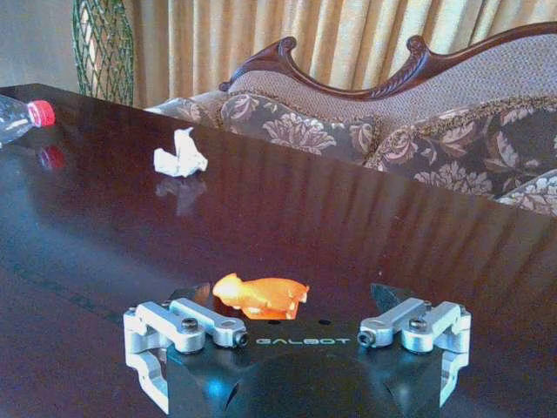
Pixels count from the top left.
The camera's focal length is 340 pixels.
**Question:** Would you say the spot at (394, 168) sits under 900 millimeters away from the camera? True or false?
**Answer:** False

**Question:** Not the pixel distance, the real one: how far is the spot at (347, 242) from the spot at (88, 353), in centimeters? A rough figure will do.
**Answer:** Approx. 22 centimeters

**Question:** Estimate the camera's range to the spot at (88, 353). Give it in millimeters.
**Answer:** Approx. 200 millimeters

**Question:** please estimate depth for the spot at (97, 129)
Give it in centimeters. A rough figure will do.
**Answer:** Approx. 50 centimeters

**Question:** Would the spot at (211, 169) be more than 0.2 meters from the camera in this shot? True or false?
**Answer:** True

